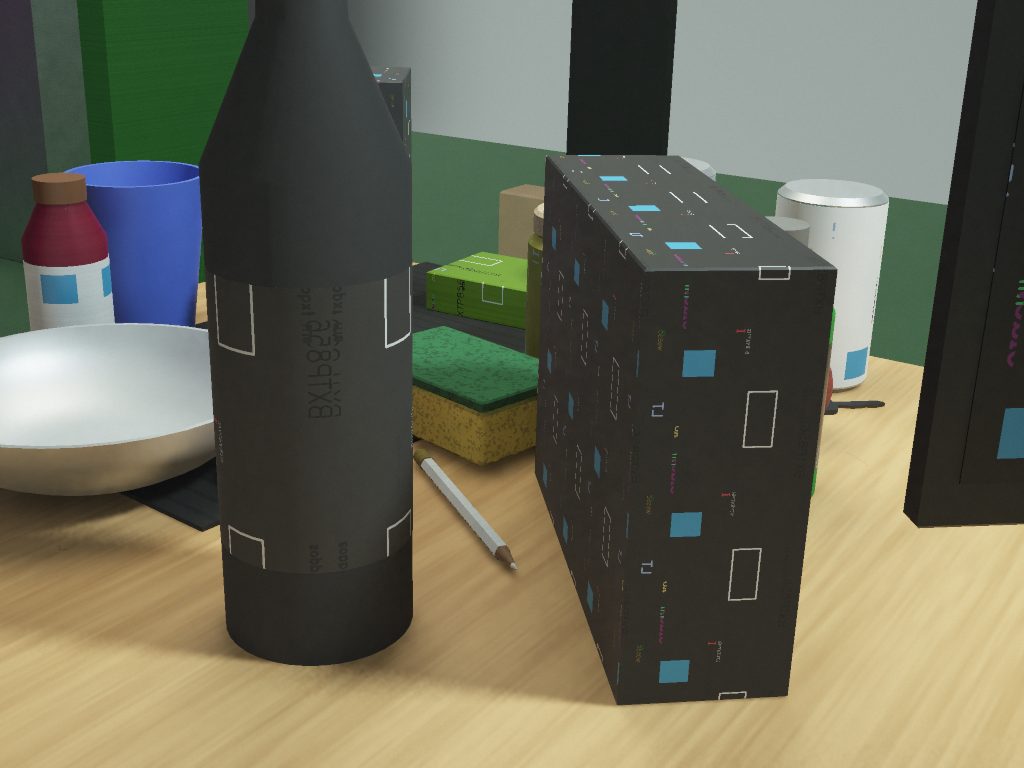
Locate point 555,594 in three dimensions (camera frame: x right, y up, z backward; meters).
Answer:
(0.019, -0.090, -0.542)

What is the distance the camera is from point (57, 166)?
3667 mm

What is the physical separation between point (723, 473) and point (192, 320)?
511 millimetres

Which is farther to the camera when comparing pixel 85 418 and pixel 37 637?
pixel 85 418

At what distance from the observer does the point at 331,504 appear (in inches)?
18.28

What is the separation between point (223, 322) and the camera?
0.450m

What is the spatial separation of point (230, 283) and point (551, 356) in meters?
0.195

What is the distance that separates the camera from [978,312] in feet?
0.943

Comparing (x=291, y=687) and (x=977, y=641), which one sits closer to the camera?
(x=291, y=687)

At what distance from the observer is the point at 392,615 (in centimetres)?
49.8

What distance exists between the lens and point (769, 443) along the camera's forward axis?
0.436 metres

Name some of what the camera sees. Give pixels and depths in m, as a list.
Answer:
- bowl (103,406): 0.704 m
- cup (149,237): 0.801 m

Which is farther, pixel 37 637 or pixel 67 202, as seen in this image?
pixel 67 202

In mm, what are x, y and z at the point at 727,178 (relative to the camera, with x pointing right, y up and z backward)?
(918, 875, -5401)

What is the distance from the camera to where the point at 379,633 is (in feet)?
1.621

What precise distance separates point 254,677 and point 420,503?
0.163 m

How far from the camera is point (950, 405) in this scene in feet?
0.967

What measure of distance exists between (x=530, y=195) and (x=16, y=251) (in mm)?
2360
